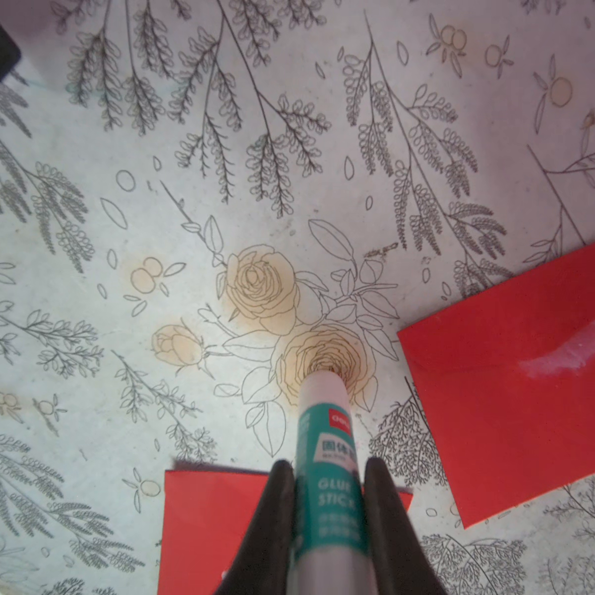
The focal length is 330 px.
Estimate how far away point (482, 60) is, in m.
0.102
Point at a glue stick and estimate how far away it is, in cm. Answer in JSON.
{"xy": [330, 542], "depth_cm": 6.7}
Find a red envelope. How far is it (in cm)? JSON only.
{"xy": [539, 364], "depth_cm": 13.0}
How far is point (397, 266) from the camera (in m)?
0.123
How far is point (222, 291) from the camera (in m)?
0.119
